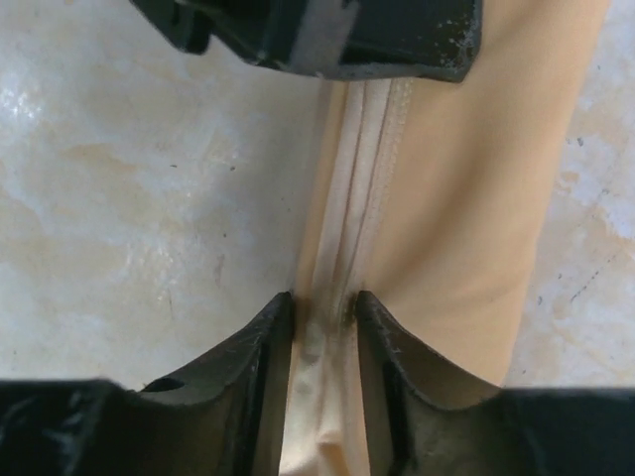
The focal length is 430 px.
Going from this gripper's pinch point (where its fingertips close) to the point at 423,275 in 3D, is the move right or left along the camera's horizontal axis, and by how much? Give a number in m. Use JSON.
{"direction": "right", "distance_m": 0.036}

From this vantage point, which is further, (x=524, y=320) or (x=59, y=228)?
(x=524, y=320)

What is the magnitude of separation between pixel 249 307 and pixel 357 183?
2.24 inches

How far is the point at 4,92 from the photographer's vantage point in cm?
12.9

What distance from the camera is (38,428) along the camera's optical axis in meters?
0.032

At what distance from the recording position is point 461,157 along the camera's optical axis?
0.471 feet

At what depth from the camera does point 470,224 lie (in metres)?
0.148

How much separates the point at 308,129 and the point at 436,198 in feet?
0.164

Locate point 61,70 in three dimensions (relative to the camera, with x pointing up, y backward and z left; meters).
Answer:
(0.049, -0.129, 0.076)

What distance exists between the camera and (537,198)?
0.486ft

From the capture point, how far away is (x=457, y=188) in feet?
0.479

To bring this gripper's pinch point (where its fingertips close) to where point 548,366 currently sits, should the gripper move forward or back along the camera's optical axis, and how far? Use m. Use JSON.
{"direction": "forward", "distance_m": 0.020}

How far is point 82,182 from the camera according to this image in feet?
0.448

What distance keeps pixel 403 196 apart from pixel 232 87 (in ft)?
0.217

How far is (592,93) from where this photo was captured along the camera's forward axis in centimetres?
14.5

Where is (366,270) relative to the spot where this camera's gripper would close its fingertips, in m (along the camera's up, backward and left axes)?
(0.010, -0.003, -0.015)

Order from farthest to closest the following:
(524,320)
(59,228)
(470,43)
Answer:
1. (524,320)
2. (59,228)
3. (470,43)

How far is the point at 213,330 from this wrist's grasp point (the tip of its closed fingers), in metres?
0.040

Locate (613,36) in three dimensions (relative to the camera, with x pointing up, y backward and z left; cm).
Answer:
(6.9, -14.1, -10.1)

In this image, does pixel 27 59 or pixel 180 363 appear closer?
pixel 27 59

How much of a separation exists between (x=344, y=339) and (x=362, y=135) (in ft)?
0.238

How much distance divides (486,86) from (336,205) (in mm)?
63

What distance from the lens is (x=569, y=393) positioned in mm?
32

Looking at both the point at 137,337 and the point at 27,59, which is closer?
the point at 27,59

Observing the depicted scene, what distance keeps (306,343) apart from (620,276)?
126mm

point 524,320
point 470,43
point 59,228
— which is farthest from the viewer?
point 524,320

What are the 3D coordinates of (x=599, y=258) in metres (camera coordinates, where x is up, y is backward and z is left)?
(-0.008, -0.160, -0.109)
